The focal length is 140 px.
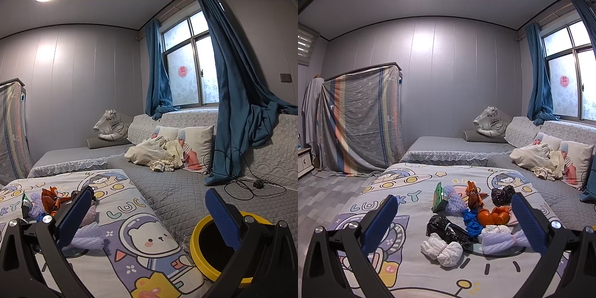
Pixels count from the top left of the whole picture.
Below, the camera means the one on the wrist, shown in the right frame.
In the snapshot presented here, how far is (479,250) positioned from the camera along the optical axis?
0.251 m

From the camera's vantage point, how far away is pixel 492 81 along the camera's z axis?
2298mm

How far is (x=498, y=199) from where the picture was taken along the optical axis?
16.32 inches

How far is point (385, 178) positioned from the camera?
601 millimetres

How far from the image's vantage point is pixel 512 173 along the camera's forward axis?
0.659m

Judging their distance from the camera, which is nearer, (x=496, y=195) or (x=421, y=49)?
(x=496, y=195)

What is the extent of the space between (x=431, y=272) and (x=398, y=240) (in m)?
0.122

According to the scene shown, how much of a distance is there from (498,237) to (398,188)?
1.324 feet

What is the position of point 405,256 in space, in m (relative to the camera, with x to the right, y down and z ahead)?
(-0.092, 0.229, 0.228)

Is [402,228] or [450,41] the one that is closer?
[402,228]

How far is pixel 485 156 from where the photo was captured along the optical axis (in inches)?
61.25

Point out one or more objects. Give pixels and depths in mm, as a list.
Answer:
- blue glove [472,221]: 315 mm
- black bag [447,229]: 288 mm

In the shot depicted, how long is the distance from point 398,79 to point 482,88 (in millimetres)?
1444

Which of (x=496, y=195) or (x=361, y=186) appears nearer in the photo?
(x=496, y=195)

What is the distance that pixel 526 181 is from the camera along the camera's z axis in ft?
1.929

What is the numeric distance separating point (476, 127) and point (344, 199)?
228.9 cm

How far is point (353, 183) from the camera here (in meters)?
1.617

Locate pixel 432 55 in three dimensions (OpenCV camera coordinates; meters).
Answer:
(-0.285, -1.681, 2.132)
